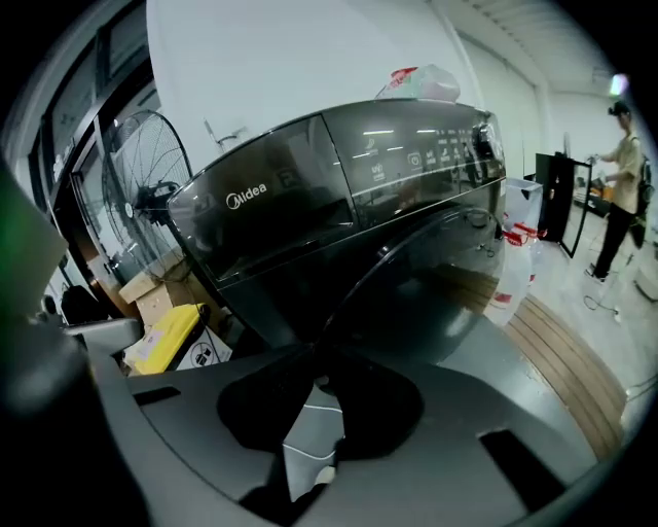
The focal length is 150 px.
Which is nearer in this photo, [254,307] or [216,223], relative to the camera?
[216,223]

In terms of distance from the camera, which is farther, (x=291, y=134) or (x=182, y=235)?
(x=182, y=235)

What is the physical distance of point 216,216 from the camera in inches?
5.61

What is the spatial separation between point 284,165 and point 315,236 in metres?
0.08

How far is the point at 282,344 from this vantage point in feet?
0.84

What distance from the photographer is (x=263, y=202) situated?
0.14 m

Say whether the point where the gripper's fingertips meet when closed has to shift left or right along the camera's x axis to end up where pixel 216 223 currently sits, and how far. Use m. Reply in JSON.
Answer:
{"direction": "left", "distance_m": 0.112}

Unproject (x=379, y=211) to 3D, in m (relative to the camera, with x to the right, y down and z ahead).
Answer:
(0.060, -0.061, 0.162)

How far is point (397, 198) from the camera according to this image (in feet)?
0.52

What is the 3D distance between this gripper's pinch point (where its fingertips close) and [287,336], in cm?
16.3

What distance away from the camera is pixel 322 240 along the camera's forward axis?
16.9cm

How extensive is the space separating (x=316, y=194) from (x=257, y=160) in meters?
0.07

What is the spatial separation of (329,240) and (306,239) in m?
0.03

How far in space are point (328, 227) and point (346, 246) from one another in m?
0.03

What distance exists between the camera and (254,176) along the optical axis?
131 millimetres

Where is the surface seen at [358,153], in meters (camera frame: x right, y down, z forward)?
(0.032, -0.112, 0.133)

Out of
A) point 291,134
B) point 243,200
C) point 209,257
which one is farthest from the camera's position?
point 209,257

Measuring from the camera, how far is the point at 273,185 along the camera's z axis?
0.14 m

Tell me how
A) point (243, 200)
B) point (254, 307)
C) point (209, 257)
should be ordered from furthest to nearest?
point (254, 307) → point (209, 257) → point (243, 200)

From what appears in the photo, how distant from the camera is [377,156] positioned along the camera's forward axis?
0.444 feet

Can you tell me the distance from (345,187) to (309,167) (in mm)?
41

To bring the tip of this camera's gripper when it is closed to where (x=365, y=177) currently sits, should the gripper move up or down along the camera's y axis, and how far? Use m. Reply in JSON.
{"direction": "up", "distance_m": 0.144}

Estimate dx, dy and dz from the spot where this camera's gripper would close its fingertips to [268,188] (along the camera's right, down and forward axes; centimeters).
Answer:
(-4.9, -13.0, 3.2)

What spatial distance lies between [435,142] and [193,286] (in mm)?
1430

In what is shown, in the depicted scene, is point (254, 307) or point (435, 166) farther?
point (254, 307)

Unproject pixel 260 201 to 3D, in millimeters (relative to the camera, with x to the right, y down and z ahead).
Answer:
(-65, -66, 143)

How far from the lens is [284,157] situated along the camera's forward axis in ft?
0.42
